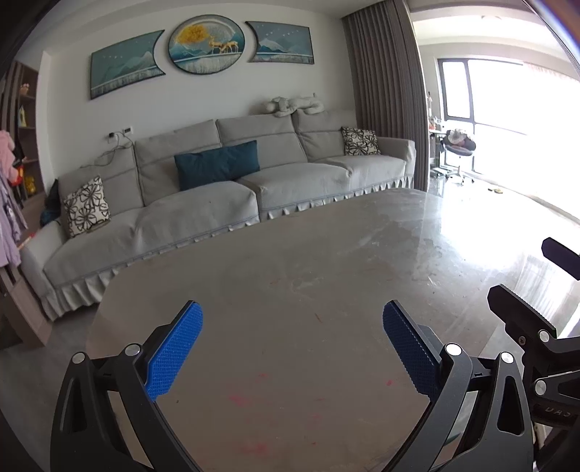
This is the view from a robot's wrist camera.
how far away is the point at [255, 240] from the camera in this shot It's 60.7 cm away.
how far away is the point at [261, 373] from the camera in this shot It's 26.0 cm away.
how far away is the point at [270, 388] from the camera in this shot It's 23.8 cm away.
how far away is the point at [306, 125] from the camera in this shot It's 190.6 cm away.
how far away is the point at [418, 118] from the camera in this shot It's 174.0 cm away.
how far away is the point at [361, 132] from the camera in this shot It's 201.6 cm away.
